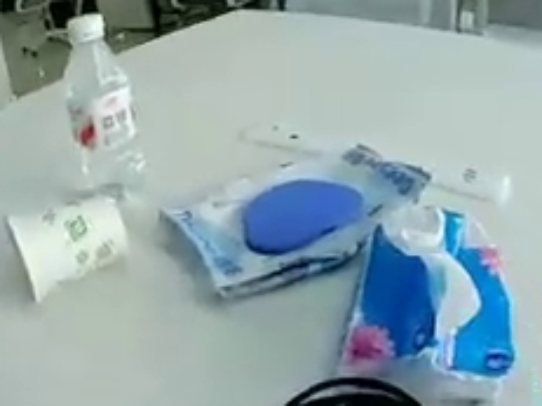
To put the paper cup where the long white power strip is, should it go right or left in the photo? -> right
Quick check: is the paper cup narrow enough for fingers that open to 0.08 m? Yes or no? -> Yes
